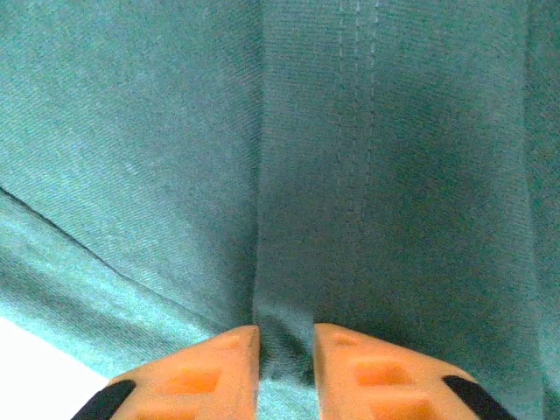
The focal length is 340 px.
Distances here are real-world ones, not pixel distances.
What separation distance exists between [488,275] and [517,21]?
0.168 ft

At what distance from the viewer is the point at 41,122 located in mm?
85

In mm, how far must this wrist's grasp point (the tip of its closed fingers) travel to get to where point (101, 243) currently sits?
58

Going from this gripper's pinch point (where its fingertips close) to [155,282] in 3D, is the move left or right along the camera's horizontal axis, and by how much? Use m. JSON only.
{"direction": "left", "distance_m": 0.037}

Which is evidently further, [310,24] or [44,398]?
[44,398]

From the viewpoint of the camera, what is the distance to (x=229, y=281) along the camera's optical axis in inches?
3.61

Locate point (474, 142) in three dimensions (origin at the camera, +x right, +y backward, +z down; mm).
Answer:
(39, -68, -14)

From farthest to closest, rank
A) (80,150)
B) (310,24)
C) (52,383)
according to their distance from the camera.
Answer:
(52,383) → (80,150) → (310,24)

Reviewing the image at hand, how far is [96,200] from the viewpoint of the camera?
9.0cm

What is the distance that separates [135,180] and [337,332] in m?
0.063

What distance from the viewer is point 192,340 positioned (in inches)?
3.97

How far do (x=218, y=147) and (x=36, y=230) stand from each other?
0.207ft

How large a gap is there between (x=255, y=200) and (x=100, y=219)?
0.145 ft

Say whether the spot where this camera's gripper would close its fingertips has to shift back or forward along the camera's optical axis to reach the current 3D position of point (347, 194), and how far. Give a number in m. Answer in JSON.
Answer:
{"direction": "back", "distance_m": 0.018}

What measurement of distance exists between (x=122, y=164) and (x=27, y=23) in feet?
0.120

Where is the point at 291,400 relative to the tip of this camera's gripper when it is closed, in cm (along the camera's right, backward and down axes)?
(0.2, -0.8, 2.1)

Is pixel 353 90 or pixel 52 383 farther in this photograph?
pixel 52 383

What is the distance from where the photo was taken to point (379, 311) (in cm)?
8.2

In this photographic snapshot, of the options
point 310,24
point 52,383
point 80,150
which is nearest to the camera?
point 310,24

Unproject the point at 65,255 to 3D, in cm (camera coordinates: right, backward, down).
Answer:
(-6.4, -9.9, 1.3)

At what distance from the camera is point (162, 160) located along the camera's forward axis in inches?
3.25

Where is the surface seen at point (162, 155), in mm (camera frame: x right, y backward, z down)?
(-29, -82, -13)

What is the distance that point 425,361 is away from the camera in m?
0.068

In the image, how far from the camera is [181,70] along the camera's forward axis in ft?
0.245

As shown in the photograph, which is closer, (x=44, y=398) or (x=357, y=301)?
(x=357, y=301)

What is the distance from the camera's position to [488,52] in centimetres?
6.3

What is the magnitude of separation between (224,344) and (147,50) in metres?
0.068
